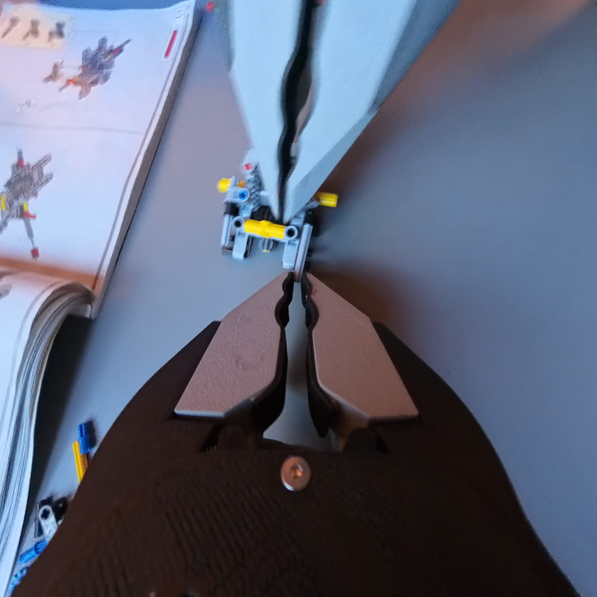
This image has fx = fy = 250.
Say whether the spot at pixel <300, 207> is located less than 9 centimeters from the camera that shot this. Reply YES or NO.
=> NO
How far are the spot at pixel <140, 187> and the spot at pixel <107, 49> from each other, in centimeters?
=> ~14.5 centimeters
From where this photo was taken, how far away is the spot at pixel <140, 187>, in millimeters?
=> ~181 millimeters
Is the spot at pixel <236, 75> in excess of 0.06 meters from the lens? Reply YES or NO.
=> YES
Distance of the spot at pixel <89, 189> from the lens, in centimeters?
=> ~18.0 centimeters
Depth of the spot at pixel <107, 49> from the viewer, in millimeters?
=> ~214 millimeters
